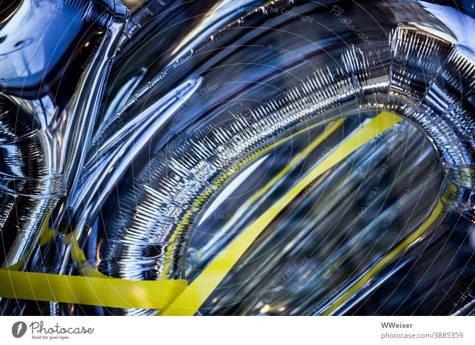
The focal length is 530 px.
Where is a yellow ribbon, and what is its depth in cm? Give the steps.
Position in the image: (266, 218)
Opposite edges: (157, 314), (385, 111)
Apparent size = √((385 - 157)² + (314 - 111)²) = 305 px
Actual size ≈ 22.0 cm
Depth = focal length × actual size / apparent size = 530 × 22.0 / 305 = 38.2 cm
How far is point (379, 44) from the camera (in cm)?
36.1
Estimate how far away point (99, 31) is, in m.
0.355
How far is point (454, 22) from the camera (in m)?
0.363
